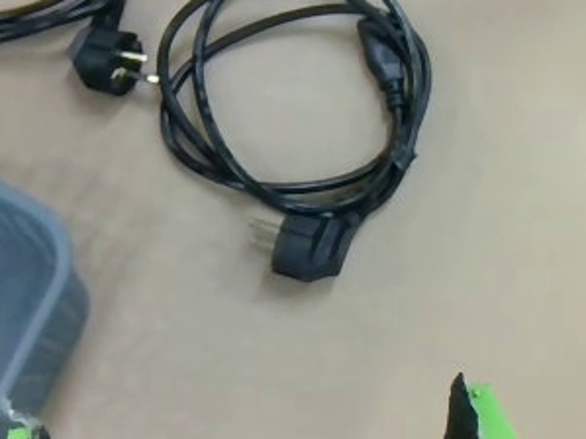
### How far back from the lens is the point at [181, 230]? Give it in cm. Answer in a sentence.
Measured from the camera, the point at [181, 230] is 39.1 cm away.

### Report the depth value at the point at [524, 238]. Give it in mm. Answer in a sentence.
The point at [524, 238] has a depth from the camera of 416 mm.

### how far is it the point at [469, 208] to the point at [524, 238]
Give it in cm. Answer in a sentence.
distance from the point at [469, 208] to the point at [524, 238] is roughly 3.9 cm

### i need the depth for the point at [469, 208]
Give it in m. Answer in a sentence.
The distance between the lens and the point at [469, 208] is 0.416 m.

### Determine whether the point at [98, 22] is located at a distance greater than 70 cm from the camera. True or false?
false

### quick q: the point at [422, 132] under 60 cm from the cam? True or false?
true

